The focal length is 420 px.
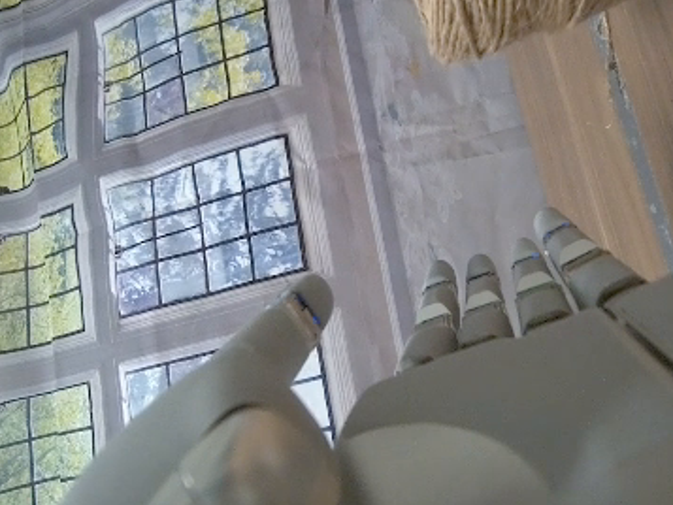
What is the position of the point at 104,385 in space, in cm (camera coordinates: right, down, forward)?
(-29.4, 15.9, 62.9)

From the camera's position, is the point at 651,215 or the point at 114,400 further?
the point at 114,400

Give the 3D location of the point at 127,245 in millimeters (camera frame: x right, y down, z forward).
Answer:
(-272, -10, 633)

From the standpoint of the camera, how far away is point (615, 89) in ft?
0.730

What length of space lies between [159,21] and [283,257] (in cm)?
37.8

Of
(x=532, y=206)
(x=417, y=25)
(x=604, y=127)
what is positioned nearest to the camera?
(x=604, y=127)

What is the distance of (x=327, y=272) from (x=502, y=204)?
0.227 m

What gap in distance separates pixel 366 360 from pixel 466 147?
10.53 inches

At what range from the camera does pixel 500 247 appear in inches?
18.67

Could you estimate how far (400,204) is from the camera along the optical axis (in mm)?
510

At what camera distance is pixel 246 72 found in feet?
1.942

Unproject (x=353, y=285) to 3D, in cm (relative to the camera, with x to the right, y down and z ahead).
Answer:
(2.5, 3.6, 51.6)

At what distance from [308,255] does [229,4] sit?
0.350 meters

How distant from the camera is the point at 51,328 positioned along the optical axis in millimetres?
688

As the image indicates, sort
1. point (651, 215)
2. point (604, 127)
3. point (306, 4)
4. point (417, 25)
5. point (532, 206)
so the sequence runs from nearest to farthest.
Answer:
1. point (651, 215)
2. point (604, 127)
3. point (532, 206)
4. point (417, 25)
5. point (306, 4)

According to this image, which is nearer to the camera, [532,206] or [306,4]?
[532,206]

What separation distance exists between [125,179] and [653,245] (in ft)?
2.105

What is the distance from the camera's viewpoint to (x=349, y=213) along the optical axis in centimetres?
52.6

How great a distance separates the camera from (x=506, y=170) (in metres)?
0.480

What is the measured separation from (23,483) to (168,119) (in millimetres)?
501

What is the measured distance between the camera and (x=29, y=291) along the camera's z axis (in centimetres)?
73.6

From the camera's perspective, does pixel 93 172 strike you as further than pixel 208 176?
Yes

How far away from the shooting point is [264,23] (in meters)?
0.592
